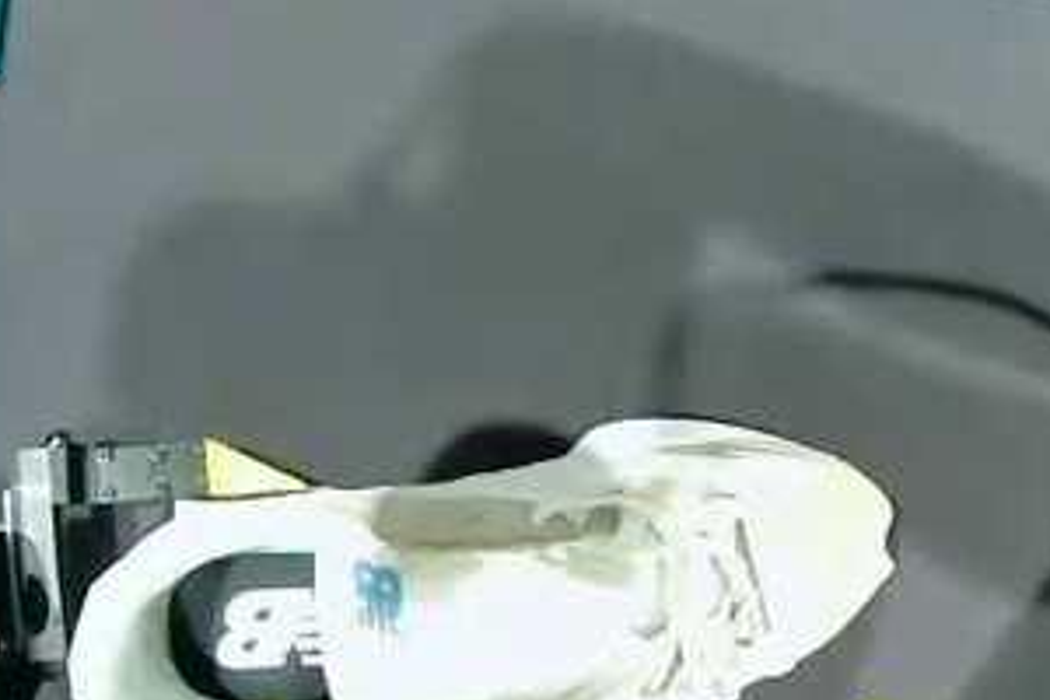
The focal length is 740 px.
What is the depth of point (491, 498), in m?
0.215
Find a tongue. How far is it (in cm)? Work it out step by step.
Position in the image: (446, 638)
Endpoints: (324, 643), (646, 637)
Size in pixels = √((646 - 324)² + (643 - 637)²) = 322 px
Real size ≈ 9.4 cm
Depth = focal length × real size / size in pixels = 740 × 9.4 / 322 = 21.6 cm
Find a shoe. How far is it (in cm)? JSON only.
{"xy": [603, 593], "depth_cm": 21.4}
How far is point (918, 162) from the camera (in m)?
0.317
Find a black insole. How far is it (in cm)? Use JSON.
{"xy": [243, 614], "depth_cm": 23.9}
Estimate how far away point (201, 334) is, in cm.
27.3
